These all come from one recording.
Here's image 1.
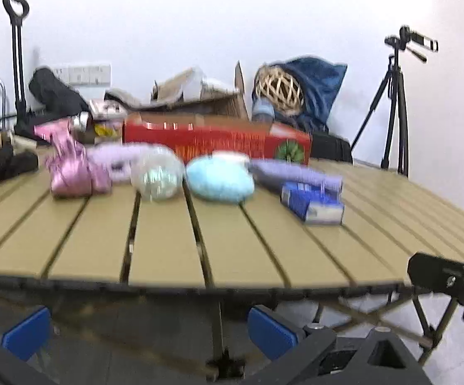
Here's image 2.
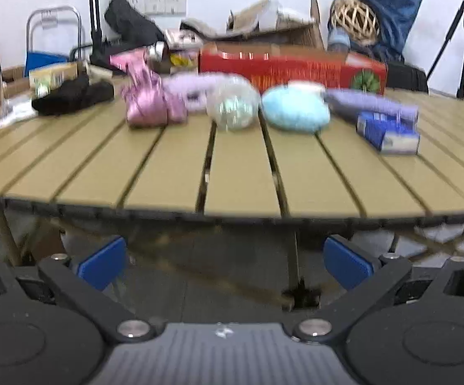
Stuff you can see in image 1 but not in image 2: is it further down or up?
Up
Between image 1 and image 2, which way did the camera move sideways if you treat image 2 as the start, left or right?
Right
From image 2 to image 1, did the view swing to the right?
Yes
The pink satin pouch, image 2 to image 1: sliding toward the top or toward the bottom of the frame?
Toward the bottom
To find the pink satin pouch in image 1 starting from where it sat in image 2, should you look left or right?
Left
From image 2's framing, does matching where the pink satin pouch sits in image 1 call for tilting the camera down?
No
